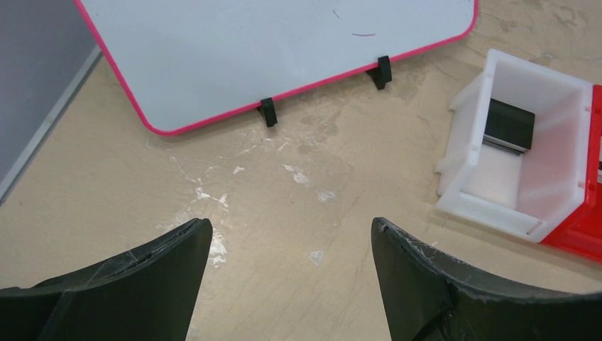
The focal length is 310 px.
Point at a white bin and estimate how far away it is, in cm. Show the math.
Position in the image: (510, 192)
Edge pixels: (491, 227), (545, 68)
Size in pixels = √((545 - 491)² + (227 - 68)²) = 168 px
Real size ≈ 18.5 cm
Depth = focal length × real size / size in pixels = 310 × 18.5 / 168 = 34.1 cm
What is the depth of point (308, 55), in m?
0.34
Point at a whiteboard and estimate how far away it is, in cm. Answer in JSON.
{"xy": [206, 56], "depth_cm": 31.1}
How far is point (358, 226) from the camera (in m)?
0.35
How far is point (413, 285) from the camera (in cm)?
9.3
